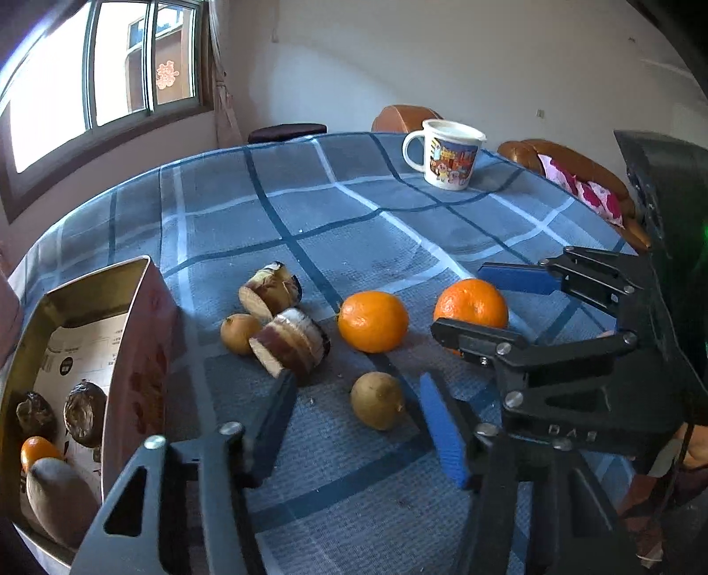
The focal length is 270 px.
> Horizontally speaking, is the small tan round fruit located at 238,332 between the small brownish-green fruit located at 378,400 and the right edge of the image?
no
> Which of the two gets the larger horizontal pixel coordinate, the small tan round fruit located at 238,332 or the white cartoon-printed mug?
the white cartoon-printed mug
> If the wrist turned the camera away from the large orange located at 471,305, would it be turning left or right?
left
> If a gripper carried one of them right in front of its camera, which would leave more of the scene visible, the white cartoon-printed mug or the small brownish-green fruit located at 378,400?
the small brownish-green fruit
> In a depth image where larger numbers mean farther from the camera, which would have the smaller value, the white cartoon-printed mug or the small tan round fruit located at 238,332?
the small tan round fruit
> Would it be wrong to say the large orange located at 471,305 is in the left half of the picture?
yes
